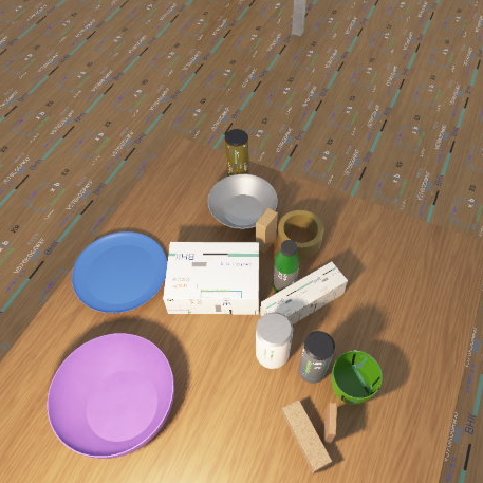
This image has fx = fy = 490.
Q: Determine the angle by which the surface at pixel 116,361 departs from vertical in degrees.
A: Around 41°.
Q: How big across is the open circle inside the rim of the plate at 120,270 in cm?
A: Around 20 cm.
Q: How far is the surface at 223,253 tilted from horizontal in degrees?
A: Around 0°.
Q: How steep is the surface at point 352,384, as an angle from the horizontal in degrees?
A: Around 0°.
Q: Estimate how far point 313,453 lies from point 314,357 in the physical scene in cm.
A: Around 17 cm.
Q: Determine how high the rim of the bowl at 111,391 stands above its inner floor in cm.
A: Around 8 cm.
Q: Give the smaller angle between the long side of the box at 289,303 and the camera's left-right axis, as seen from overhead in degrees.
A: Around 32°.
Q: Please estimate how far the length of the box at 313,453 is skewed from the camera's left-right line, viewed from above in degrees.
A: Around 65°.
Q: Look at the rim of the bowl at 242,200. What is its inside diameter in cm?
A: Around 16 cm.
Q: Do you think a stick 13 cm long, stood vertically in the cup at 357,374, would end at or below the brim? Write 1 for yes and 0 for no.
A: 0
